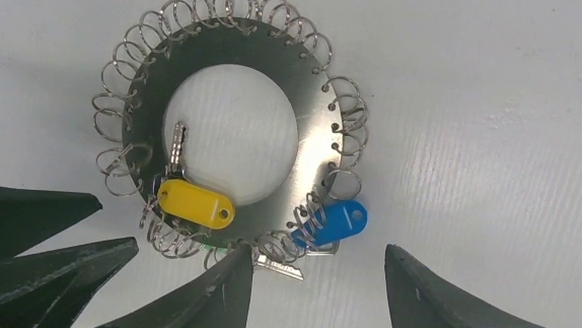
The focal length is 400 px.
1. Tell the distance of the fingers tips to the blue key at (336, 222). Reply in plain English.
The fingertips are 0.106 m from the blue key at (336, 222).
